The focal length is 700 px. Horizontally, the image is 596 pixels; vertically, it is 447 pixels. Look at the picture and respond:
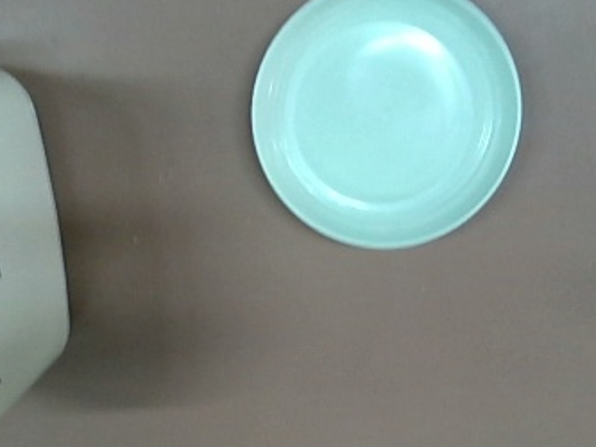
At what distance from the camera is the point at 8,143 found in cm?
47.5

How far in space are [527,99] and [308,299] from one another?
0.233m

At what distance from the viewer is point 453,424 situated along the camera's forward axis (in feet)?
1.931

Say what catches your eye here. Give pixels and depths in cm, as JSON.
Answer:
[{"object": "mint-green plate", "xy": [385, 111], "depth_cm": 53.0}]

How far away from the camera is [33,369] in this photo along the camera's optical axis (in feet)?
1.624

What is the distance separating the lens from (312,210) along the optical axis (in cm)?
53.7

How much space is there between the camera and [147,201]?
557mm

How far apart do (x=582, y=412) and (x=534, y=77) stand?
28.3cm

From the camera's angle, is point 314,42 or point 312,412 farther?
point 312,412

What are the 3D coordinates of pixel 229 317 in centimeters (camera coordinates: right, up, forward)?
(-5.6, -7.8, 57.5)

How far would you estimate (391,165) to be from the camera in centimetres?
53.7

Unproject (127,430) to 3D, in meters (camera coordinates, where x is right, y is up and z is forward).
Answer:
(-0.147, -0.179, 0.599)

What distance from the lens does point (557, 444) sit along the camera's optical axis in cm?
58.9

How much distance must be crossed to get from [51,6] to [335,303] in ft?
1.056

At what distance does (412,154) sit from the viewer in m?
0.535

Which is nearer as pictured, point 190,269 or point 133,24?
point 133,24

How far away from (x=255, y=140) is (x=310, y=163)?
0.048 metres

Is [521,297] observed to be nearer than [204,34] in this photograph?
No
